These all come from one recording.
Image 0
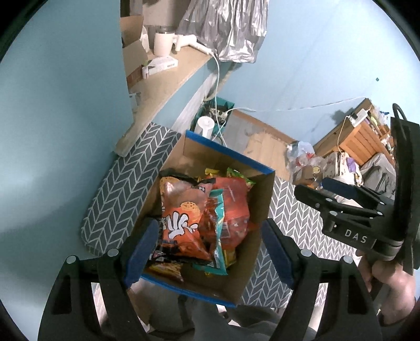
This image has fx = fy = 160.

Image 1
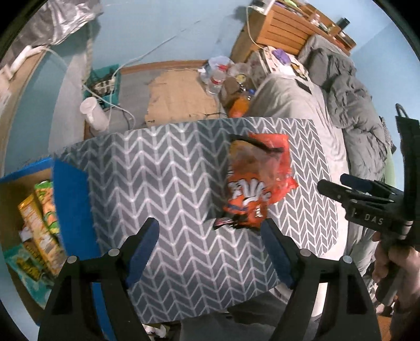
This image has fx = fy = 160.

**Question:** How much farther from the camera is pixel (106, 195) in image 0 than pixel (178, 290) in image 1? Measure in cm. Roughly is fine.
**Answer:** 11

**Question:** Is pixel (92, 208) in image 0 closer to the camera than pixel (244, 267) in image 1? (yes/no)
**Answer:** No

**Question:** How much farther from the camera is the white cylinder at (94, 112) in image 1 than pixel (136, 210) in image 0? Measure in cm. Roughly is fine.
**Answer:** 35

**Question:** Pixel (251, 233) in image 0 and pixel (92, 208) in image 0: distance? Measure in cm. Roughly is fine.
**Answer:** 39

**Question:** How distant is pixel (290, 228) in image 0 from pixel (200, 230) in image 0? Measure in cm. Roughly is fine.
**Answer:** 30

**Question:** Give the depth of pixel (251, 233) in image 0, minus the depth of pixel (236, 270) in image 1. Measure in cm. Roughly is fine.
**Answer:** 5

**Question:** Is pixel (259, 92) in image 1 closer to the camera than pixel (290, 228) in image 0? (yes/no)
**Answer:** No

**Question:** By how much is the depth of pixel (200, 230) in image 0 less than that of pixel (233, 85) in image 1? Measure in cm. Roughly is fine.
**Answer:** 68

